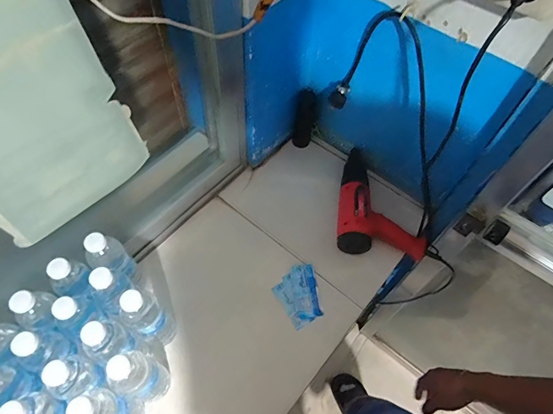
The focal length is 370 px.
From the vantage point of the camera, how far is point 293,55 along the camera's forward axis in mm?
819

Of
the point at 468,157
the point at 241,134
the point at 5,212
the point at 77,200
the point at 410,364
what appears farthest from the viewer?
the point at 410,364

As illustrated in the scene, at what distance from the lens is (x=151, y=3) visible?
2.435ft

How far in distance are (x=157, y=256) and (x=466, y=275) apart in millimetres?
1445

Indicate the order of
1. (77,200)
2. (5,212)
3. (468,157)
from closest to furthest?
1. (5,212)
2. (77,200)
3. (468,157)

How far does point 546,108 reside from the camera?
22.07 inches

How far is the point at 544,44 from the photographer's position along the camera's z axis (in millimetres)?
527

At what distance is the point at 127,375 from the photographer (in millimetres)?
511

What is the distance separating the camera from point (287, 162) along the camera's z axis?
0.946m

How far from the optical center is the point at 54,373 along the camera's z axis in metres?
0.495

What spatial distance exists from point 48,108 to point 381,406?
2.722 ft

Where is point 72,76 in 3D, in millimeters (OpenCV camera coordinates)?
(-245, -157, 449)

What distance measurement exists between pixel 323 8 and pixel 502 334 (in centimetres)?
155.2

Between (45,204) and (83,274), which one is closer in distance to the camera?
(45,204)

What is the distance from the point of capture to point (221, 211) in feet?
2.815

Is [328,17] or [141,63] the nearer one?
[328,17]

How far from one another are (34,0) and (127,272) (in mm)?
416

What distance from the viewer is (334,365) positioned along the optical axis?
1.448 m

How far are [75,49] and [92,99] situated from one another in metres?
0.069

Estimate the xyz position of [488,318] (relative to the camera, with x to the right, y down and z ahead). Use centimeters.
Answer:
(92.9, 48.7, 163.6)

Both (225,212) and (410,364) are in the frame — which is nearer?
(225,212)

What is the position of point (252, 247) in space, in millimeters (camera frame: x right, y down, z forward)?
(-54, 90, 820)

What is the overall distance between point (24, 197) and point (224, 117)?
0.396 meters
